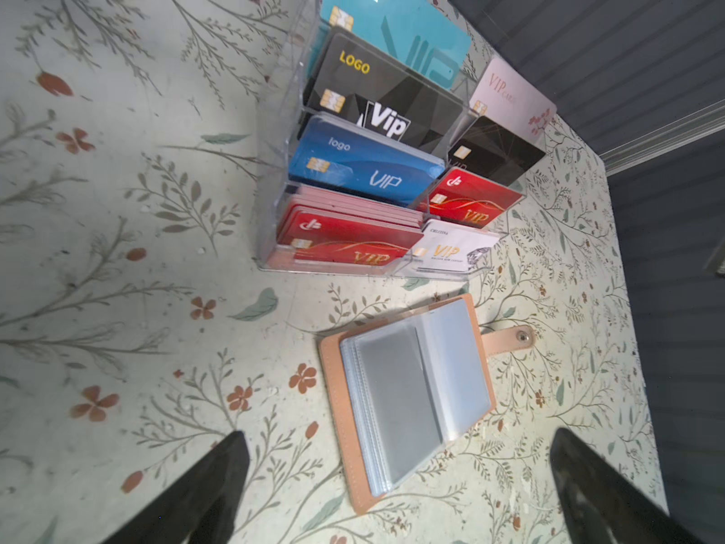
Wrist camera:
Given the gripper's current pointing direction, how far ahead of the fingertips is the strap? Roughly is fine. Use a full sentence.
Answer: The gripper's remaining advance to be level with the strap is 17 cm.
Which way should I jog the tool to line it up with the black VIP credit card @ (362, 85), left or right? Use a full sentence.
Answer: To bring the tool in line with the black VIP credit card @ (362, 85), nudge it left.
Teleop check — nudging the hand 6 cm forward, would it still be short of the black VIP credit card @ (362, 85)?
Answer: Yes
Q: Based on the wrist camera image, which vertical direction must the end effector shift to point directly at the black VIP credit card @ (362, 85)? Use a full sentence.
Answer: In the wrist camera image, pointing straight at the black VIP credit card @ (362, 85) requires the gripper to move up.
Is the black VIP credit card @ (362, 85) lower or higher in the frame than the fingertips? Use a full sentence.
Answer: The black VIP credit card @ (362, 85) is higher in the frame.
